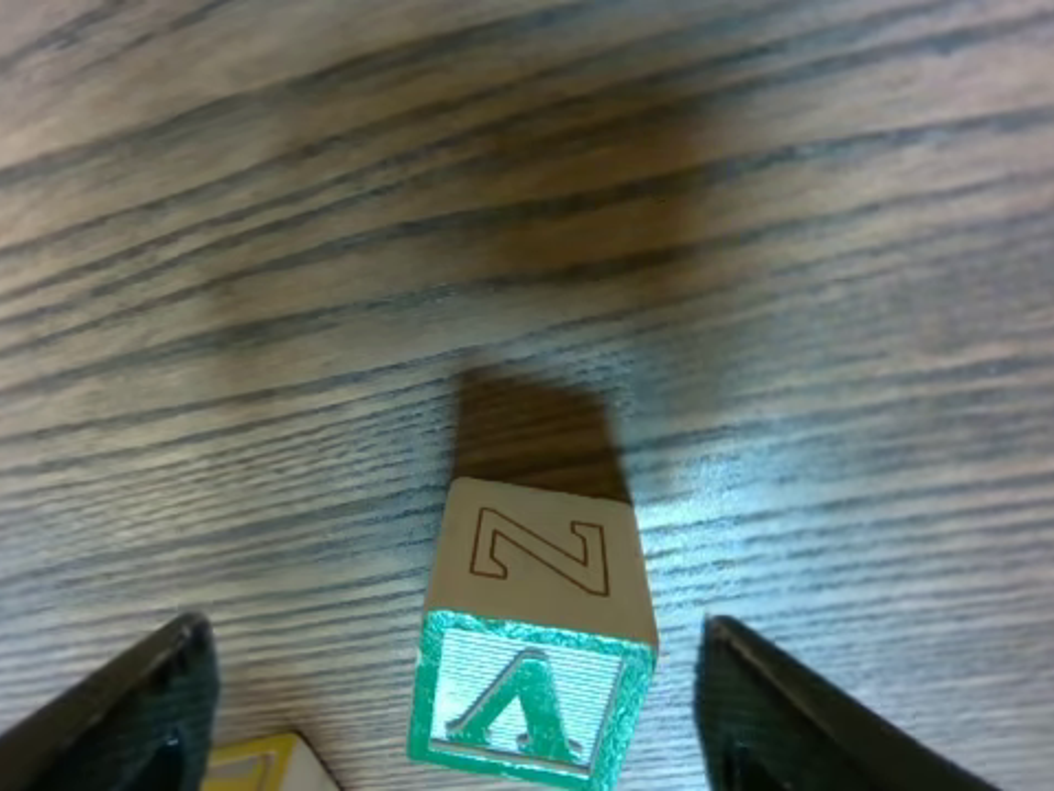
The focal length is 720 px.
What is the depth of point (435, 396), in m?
0.109
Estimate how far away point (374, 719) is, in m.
0.142
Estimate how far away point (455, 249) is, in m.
0.099
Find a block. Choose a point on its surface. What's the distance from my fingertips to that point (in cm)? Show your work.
Where the fingertips would meet: pixel (451, 654), depth ≈ 9.5 cm
Block: pixel (539, 636), depth ≈ 8.9 cm
Forward = object depth - fingertip depth = 8.9 - 9.5 = -0.6 cm
Right of the fingertips ≈ 1.1 cm
Down from the fingertips ≈ -0.5 cm
Distance = √(forward² + right² + down²) = √((-0.6)² + 1.1² + (-0.5)²) = 1.3 cm
